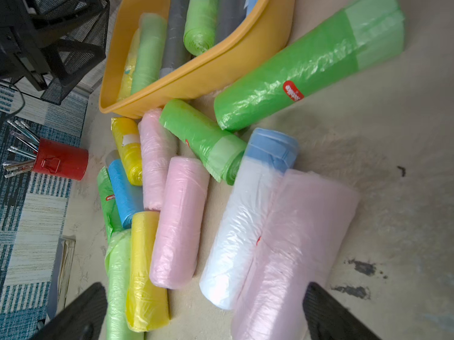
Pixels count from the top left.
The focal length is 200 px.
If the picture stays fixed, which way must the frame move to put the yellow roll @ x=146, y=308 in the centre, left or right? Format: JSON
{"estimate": "left"}
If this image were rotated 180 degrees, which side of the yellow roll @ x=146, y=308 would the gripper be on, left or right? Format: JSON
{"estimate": "left"}
